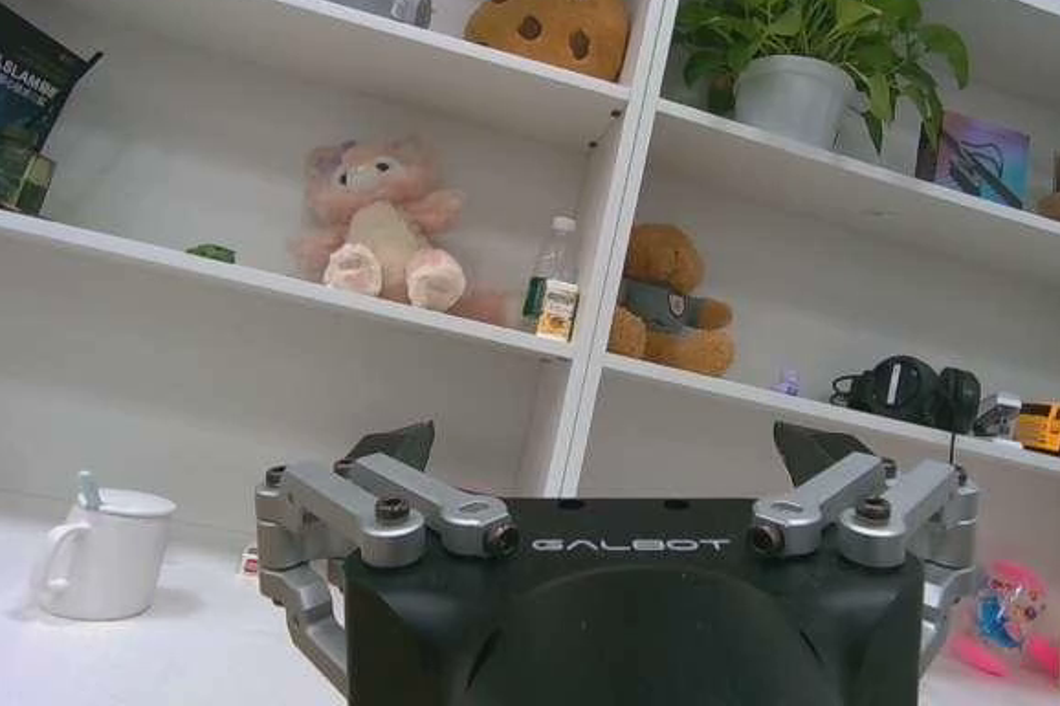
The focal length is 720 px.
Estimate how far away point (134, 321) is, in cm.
100.4
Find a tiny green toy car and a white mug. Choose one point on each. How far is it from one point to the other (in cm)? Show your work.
Tiny green toy car: pixel (209, 253), depth: about 87.6 cm
White mug: pixel (103, 554), depth: about 63.2 cm
Gap across the image: about 27.4 cm
Depth gap = 87.6 - 63.2 = 24.4 cm
Total distance = sqrt(gap across the image^2 + depth gap^2) = sqrt(27.4^2 + 24.4^2) = 36.7 cm
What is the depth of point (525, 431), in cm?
110.3
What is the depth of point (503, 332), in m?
0.875
